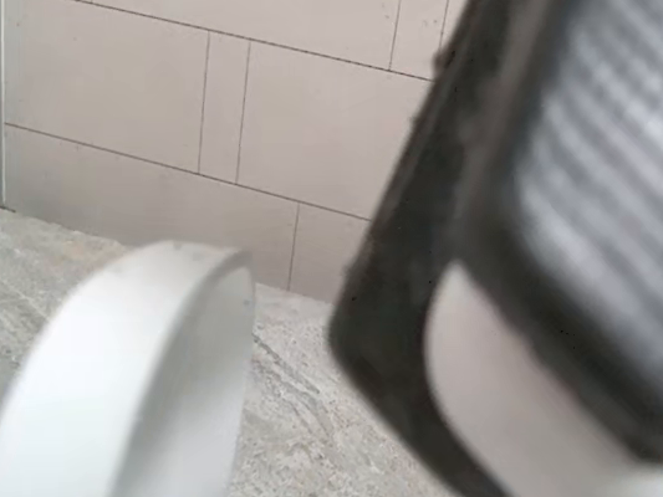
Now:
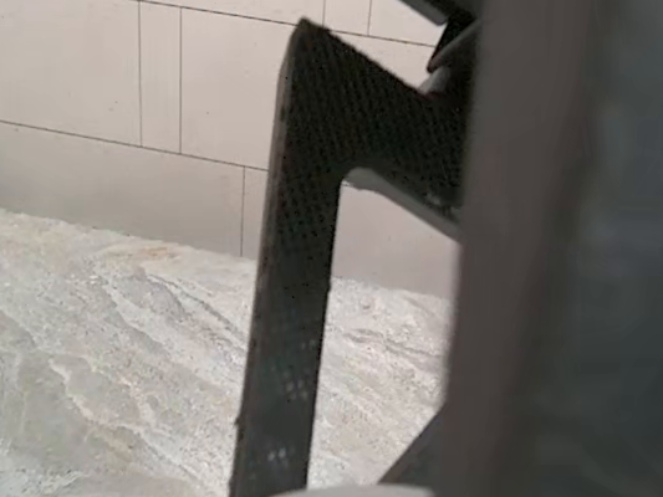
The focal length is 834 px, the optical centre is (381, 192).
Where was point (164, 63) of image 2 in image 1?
[228, 93]
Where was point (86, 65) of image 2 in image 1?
[151, 89]
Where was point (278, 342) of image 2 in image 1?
moved
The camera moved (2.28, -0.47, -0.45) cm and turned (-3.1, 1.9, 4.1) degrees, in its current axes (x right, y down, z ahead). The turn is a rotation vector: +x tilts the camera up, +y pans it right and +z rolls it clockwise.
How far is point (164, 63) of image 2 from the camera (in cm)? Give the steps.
Same point in image 1: (228, 93)
Lens distortion: small, but non-square pixels can throw off triangulation
Estimated depth ≈ 71.4 cm
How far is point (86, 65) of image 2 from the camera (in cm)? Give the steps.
Same point in image 1: (151, 89)
Lens distortion: small, but non-square pixels can throw off triangulation
Estimated depth ≈ 73.0 cm
